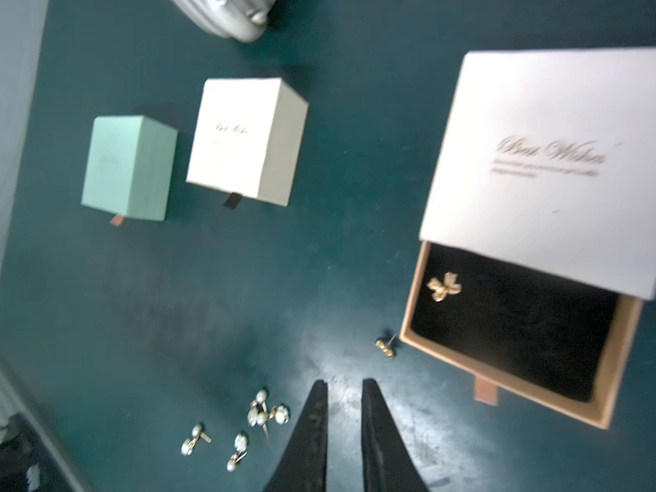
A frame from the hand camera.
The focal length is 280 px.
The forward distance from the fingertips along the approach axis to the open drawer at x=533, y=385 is 3 cm.
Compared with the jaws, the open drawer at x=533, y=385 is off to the right.
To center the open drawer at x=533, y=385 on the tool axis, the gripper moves 9 cm right and 3 cm down.
